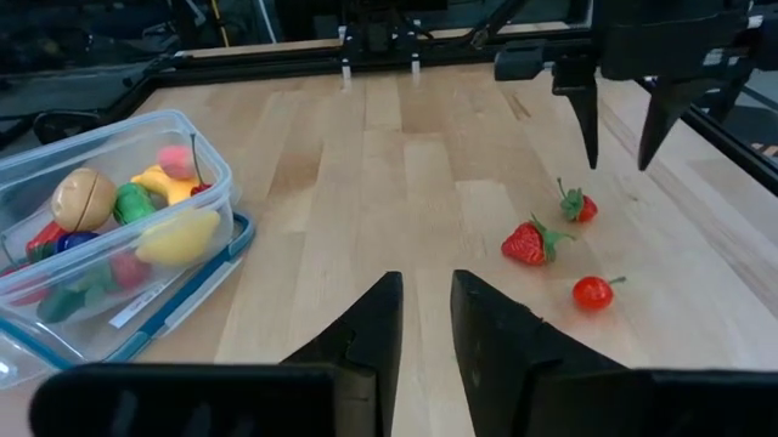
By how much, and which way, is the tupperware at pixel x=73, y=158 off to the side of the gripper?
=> Left by 291 millimeters.
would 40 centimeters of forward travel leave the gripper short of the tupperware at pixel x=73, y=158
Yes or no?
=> No.
